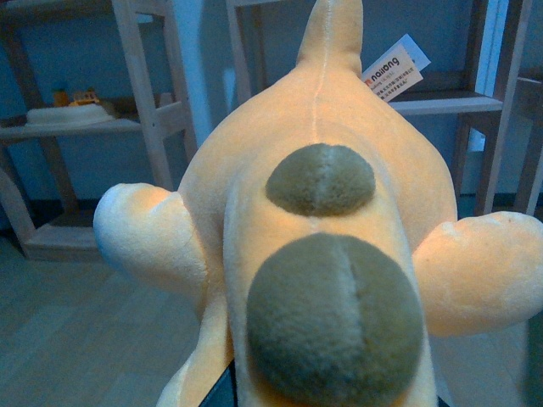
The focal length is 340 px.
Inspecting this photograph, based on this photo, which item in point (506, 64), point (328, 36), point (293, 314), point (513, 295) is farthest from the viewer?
point (506, 64)

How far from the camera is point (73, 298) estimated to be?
39.69 inches

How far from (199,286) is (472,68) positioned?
111.6 centimetres

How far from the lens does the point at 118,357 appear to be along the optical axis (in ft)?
2.63

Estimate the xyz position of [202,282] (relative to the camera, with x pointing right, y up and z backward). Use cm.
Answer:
(-2.5, -2.7, -12.2)

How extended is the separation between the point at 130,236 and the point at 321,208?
0.09m

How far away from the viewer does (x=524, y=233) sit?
0.373 feet

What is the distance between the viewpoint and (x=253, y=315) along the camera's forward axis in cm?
6.0

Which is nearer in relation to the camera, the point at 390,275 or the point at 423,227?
the point at 390,275

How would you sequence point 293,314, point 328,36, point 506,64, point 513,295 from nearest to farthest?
point 293,314
point 513,295
point 328,36
point 506,64

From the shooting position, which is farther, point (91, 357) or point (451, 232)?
point (91, 357)

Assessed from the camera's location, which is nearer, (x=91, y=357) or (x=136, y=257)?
(x=136, y=257)

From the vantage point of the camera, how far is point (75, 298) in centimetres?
100.7

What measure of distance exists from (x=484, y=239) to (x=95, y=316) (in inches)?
40.82

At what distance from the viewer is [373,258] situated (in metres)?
0.06

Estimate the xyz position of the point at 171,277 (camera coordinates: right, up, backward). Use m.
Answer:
(-0.037, -0.026, -0.125)

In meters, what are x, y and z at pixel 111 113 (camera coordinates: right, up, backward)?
(-0.508, 0.299, -1.065)

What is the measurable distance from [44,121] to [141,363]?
0.78m

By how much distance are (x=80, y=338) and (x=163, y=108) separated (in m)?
0.65

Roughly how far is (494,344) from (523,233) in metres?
0.82

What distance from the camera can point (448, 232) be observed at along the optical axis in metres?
0.12

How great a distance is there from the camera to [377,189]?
0.07 m

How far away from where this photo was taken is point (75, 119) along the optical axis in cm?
99.4
